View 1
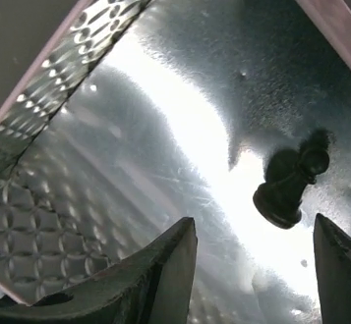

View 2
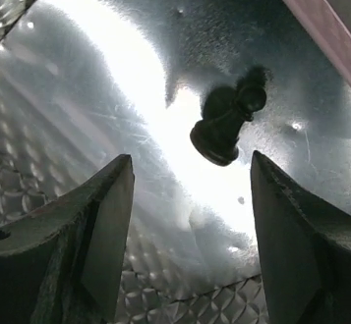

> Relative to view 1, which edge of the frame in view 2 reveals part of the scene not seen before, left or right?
Right
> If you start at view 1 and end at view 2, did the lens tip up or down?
Down
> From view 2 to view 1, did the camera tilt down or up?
Up
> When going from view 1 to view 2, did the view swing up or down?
Down
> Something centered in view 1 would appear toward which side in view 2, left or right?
Left
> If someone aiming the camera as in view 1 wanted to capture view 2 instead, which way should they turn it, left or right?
Right
